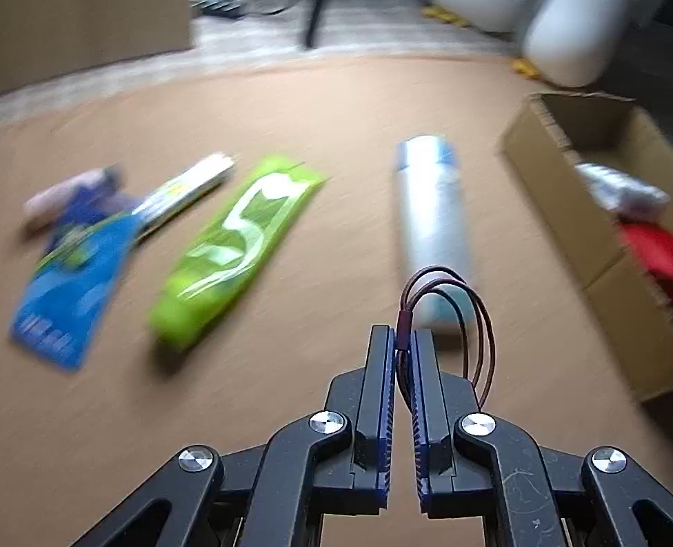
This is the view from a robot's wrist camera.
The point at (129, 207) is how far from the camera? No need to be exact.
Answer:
Around 24 cm
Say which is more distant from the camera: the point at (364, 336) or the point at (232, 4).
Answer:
The point at (232, 4)
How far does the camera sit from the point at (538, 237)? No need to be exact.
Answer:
Around 31 cm
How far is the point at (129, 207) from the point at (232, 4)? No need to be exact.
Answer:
Around 29 cm
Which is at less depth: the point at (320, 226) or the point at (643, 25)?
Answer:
The point at (320, 226)
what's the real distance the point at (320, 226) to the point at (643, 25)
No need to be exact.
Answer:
Around 112 cm
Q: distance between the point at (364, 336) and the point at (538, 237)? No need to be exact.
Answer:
Around 17 cm
